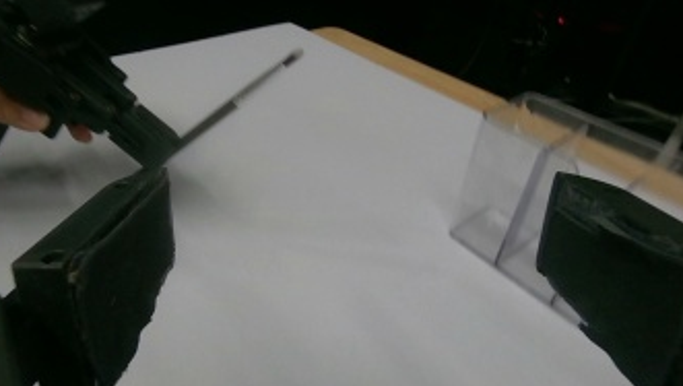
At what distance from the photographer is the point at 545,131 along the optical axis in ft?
1.03

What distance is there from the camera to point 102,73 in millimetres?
291

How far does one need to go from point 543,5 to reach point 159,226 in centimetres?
219.6

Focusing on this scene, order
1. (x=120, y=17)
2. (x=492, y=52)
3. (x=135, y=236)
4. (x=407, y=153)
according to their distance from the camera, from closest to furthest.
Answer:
(x=135, y=236) < (x=407, y=153) < (x=120, y=17) < (x=492, y=52)

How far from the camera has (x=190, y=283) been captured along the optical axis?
11.35 inches

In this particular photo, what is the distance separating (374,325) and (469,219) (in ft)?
0.35

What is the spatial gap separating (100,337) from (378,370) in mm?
212

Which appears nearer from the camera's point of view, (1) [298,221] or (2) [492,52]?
(1) [298,221]

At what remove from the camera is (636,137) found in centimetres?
28.4

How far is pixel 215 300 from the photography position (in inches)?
11.02

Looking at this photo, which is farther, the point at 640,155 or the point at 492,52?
the point at 492,52

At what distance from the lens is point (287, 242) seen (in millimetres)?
326

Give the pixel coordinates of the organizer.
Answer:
(514, 195)

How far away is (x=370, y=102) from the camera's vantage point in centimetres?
51.2

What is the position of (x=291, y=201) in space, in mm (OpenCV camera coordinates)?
(-40, 7, 362)

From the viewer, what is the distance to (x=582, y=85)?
204.3 cm

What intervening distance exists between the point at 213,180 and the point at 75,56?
0.462ft

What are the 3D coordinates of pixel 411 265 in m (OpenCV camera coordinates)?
(0.048, 0.050, 0.321)
